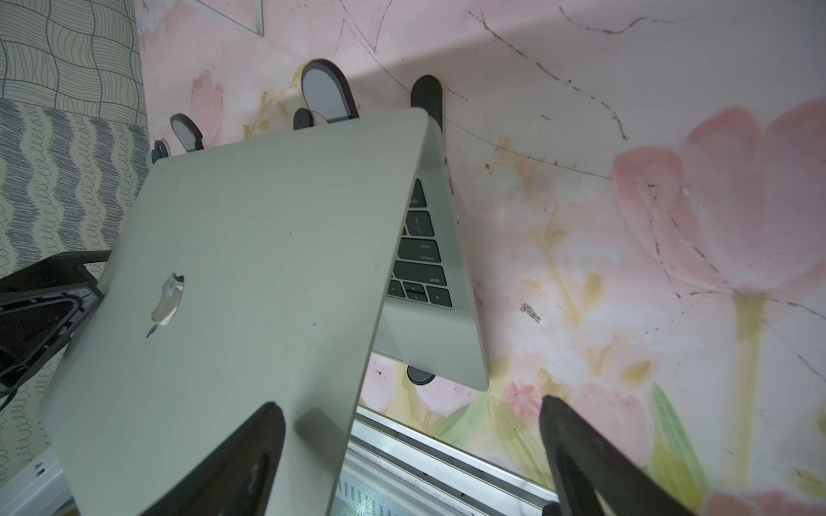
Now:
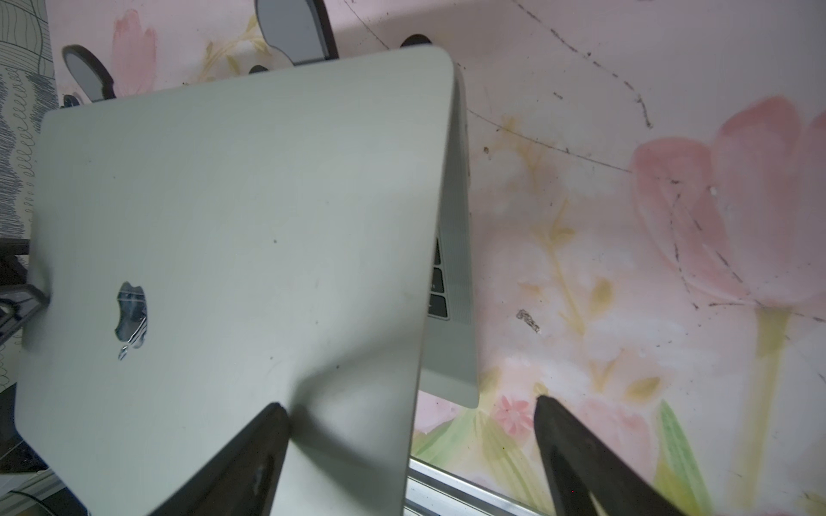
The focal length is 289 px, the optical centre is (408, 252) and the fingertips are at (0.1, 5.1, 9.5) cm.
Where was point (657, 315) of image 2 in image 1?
[644, 304]
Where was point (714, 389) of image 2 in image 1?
[701, 371]
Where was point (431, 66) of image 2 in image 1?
[411, 126]
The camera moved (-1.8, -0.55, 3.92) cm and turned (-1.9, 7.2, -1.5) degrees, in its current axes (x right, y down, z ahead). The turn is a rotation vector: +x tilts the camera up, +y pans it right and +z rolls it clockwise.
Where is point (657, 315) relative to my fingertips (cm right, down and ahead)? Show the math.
In image 1: (644, 304)
Lens distortion: small
With the camera's turn undone = (644, 304) rotated by (1.9, -7.2, 1.5) degrees = (587, 295)
Disparity in x = 587 - 657 = -70 px
Pixels from centre = 587 - 408 = 179 px
Depth = (focal length * move right - pixels from centre * move ahead) / disparity = (289 * (-1.8) - 179 * 3.92) / (-70) = (-520.2 - 701.68) / (-70) = -1221.88 / (-70) = 17.5 cm
Right of the camera ~ 15.1 cm
Down from the camera ~ 3.5 cm
From the fingertips = (right, down, depth) - fingertips = (15.1, 3.5, 17.5) - (0.1, 5.1, 9.5) = (15.0, -1.6, 8.0) cm
Is that point where the fingertips would close? no
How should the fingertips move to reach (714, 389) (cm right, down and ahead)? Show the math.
In image 1: (701, 371)
Lens distortion: small
With the camera's turn undone = (701, 371) rotated by (1.9, -7.2, 1.5) degrees = (630, 354)
Disparity in x = 630 - 714 = -84 px
Pixels from centre = 630 - 408 = 222 px
Depth = (focal length * move right - pixels from centre * move ahead) / disparity = (289 * (-1.8) - 222 * 3.92) / (-84) = (-520.2 - 870.24) / (-84) = -1390.44 / (-84) = 16.6 cm
Right of the camera ~ 17.6 cm
Down from the camera ~ 7.3 cm
From the fingertips = (right, down, depth) - fingertips = (17.6, 7.3, 16.6) - (0.1, 5.1, 9.5) = (17.5, 2.2, 7.1) cm
Is that point where the fingertips would close? no
